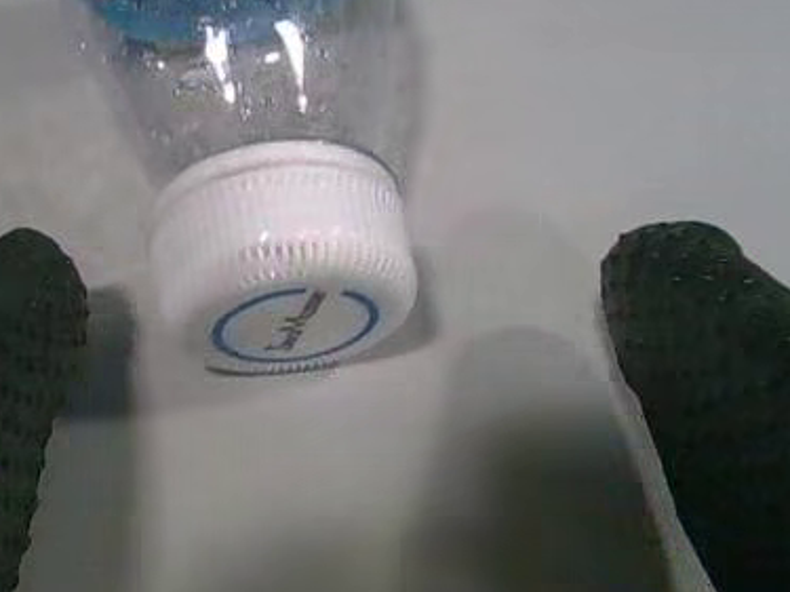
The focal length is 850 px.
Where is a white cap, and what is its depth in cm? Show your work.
Position in the image: (283, 266)
Edge pixels: (157, 281), (405, 232)
Apparent size = √((405 - 157)² + (281 - 232)²) = 253 px
Actual size ≈ 2.8 cm
Depth = focal length · actual size / apparent size = 850 · 2.8 / 253 = 9.4 cm
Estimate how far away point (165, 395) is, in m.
0.113
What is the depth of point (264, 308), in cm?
9.3
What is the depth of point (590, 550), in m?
0.097
